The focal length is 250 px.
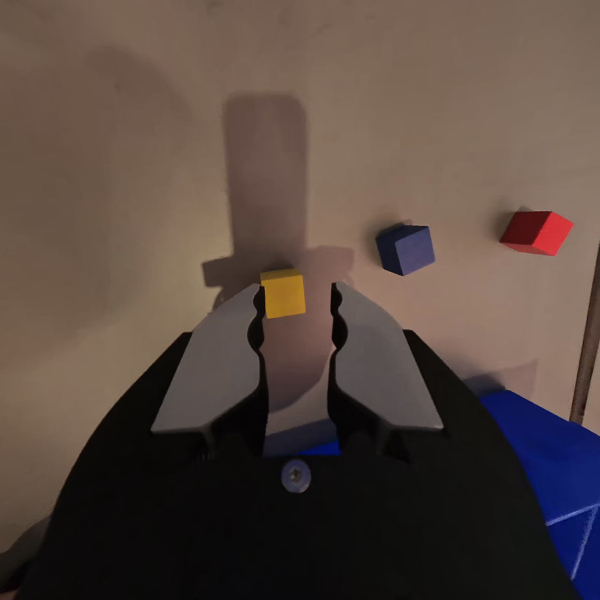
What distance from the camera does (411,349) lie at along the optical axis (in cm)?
8.6

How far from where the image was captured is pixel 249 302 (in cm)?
11.2

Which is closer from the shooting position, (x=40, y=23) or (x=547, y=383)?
(x=40, y=23)

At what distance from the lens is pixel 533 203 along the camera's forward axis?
199 mm

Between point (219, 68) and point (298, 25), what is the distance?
0.049 meters

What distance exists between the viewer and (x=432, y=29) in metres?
0.150

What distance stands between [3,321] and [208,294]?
119 millimetres

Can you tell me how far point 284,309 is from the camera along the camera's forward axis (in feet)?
0.506

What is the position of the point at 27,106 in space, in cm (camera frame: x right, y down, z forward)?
(-13.5, -9.6, 12.5)

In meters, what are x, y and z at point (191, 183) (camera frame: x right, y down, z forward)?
(-0.065, -0.069, 0.149)

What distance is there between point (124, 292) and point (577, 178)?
0.346 metres

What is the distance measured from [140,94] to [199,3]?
5.3cm

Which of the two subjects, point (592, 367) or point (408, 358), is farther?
point (592, 367)

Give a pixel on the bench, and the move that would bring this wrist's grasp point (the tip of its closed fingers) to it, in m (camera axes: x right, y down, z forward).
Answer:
[130,194], offset (-0.096, -0.054, -0.001)

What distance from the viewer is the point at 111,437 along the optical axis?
61mm

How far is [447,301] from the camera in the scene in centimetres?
21.2

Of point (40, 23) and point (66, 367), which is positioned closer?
point (40, 23)

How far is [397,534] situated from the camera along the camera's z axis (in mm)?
43
